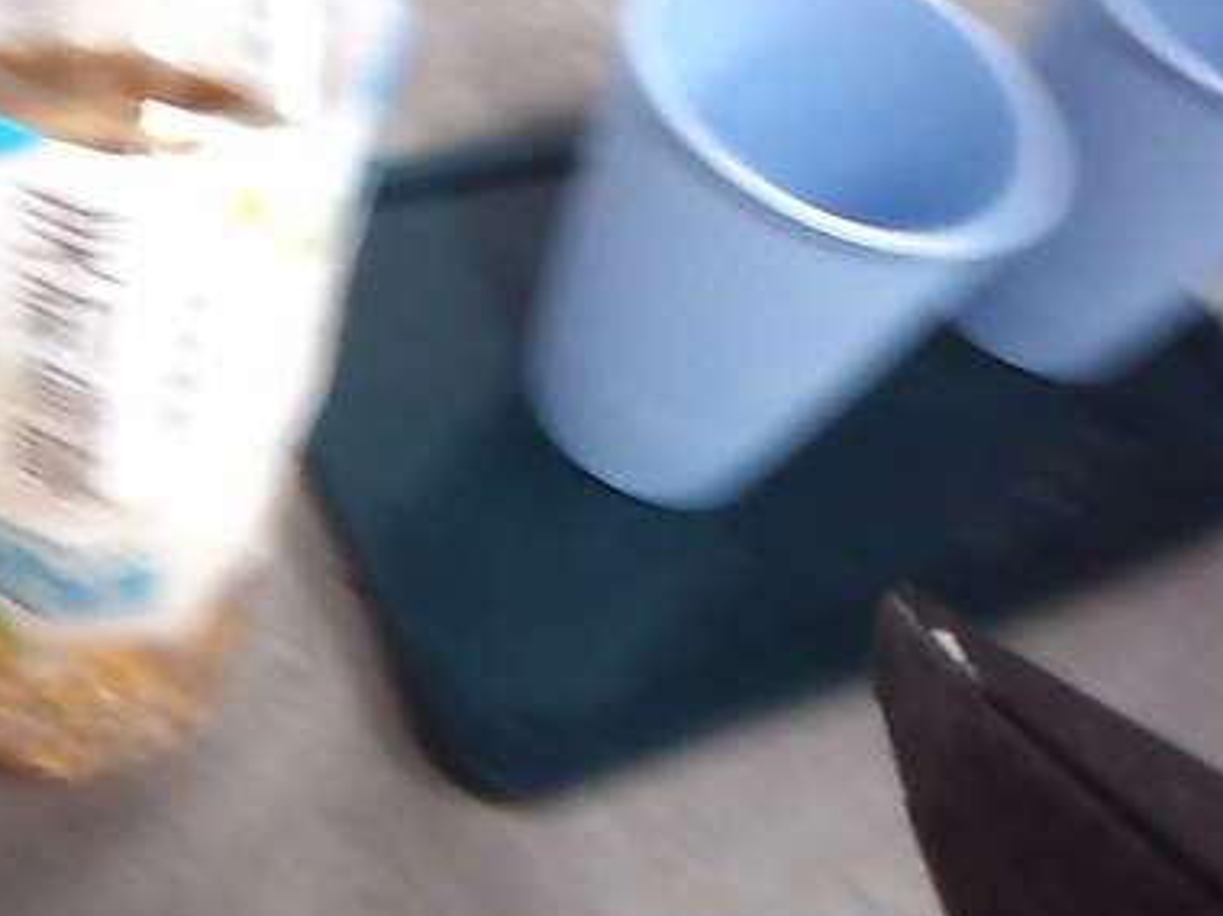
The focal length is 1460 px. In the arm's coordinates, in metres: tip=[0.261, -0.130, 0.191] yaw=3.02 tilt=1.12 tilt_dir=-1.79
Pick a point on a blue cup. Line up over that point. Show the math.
Blue cup: at (818, 146)
Spot straight below the gripper: below the picture
Offset right in the picture: about 0.110 m
Offset up in the picture: about 0.185 m
Picture right, in the arm's axes = (cos(yaw), sin(yaw)) = (cos(3.02), sin(3.02)) = (-0.993, 0.121)
Picture up, in the arm's axes = (-sin(yaw), cos(yaw)) = (-0.121, -0.993)
Move = offset right * picture right + offset up * picture up = 0.110 * (-0.993, 0.121) + 0.185 * (-0.121, -0.993) = (-0.132, -0.170) m
New position = tip + move = (0.261, -0.130) + (-0.132, -0.170) = (0.129, -0.300) m
Length of the move = sqrt((-0.132)^2 + (-0.170)^2) = 0.215 m
Already lined up (within 0.02 m)? 0.215 >= 0.02, so no
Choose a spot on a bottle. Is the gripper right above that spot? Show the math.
Bottle: at (124, 24)
Spot straight below the gripper: below the picture
Offset right in the picture: about -0.032 m
Offset up in the picture: about 0.058 m
Picture right, in the arm's axes = (cos(yaw), sin(yaw)) = (cos(3.02), sin(3.02)) = (-0.993, 0.121)
Picture up, in the arm's axes = (-sin(yaw), cos(yaw)) = (-0.121, -0.993)
Move = offset right * picture right + offset up * picture up = -0.032 * (-0.993, 0.121) + 0.058 * (-0.121, -0.993) = (0.025, -0.061) m
New position = tip + move = (0.261, -0.130) + (0.025, -0.061) = (0.286, -0.191) m
Length of the move = sqrt(0.025^2 + (-0.061)^2) = 0.066 m
Lined up (within 0.02 m)? 0.066 >= 0.02, so no
